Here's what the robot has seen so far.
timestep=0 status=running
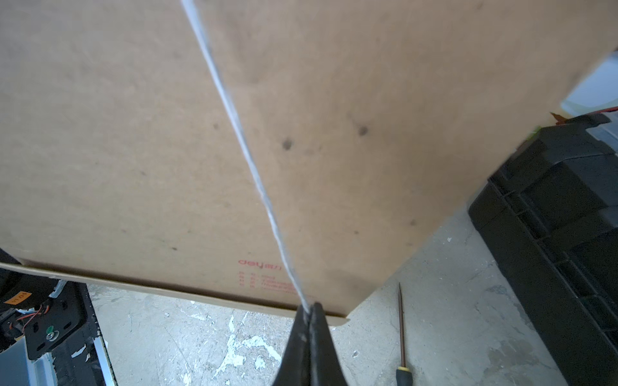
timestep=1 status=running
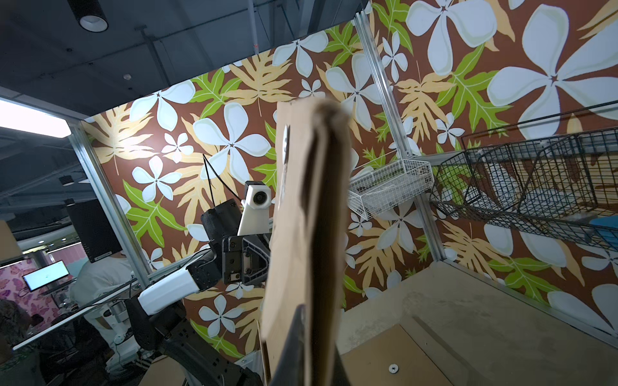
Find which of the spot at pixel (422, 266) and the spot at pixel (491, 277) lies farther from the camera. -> the spot at pixel (422, 266)
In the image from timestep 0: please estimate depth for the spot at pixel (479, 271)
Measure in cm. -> around 33.1 cm
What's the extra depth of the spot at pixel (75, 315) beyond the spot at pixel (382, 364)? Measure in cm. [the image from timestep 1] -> around 16.2 cm
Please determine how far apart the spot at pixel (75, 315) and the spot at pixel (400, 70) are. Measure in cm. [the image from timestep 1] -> around 133.9 cm
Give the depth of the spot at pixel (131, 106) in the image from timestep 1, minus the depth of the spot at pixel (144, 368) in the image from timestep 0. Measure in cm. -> 39.5 cm
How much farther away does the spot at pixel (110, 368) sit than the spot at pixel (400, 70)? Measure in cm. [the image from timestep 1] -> around 38.6 cm
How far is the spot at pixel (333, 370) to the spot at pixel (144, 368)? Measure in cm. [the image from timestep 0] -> around 38.5 cm
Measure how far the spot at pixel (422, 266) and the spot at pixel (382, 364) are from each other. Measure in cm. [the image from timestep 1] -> around 47.5 cm
